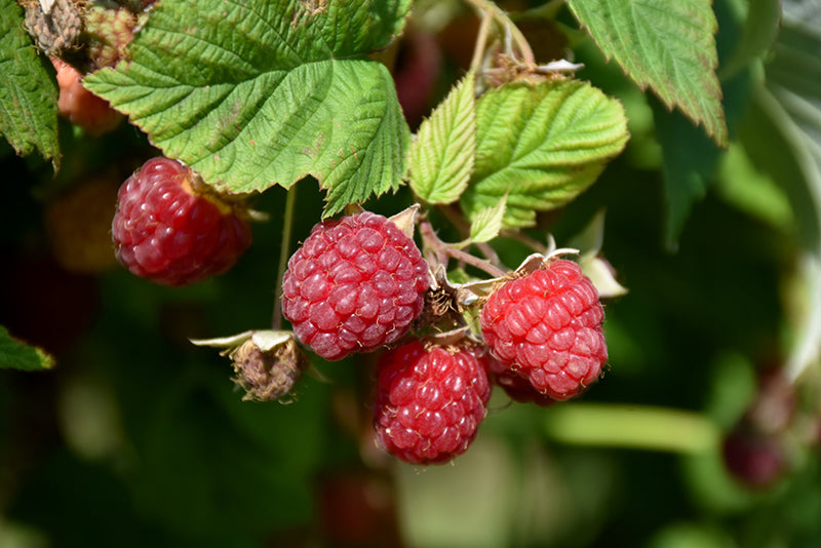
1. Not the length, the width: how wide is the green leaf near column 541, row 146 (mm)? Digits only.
19
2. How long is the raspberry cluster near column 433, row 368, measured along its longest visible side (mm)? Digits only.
43
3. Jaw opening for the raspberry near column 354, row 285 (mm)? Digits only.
19
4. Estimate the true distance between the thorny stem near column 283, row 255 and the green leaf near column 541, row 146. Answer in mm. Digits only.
41
